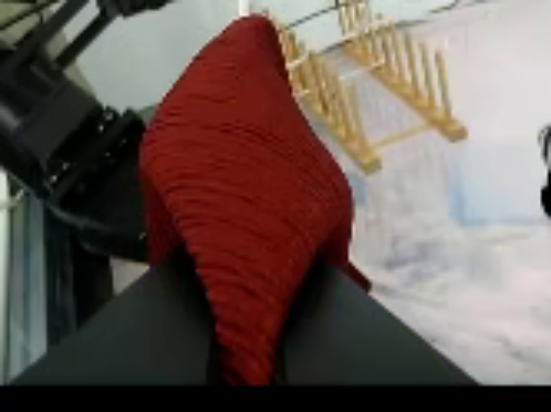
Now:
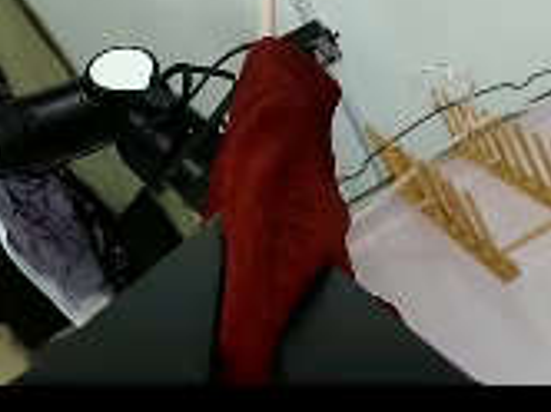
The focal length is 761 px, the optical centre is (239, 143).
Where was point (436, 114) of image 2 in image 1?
[333, 10]
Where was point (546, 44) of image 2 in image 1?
out of view
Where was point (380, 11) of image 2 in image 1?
out of view
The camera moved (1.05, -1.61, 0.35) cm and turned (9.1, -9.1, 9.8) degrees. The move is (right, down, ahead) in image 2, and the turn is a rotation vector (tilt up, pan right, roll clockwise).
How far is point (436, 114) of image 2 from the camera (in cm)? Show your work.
Match in image 1: (333, 10)
Lens distortion: small
With the camera's turn undone = (333, 10) rotated by (-9.1, 9.1, -9.8) degrees = (442, 105)
Parallax in y = 105 − 114 = -9 px, too small to triangulate
Depth by eye ≈ 124.1 cm
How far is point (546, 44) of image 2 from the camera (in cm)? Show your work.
Match in image 1: out of view, so can't triangulate
Depth by eye ≈ 125.4 cm
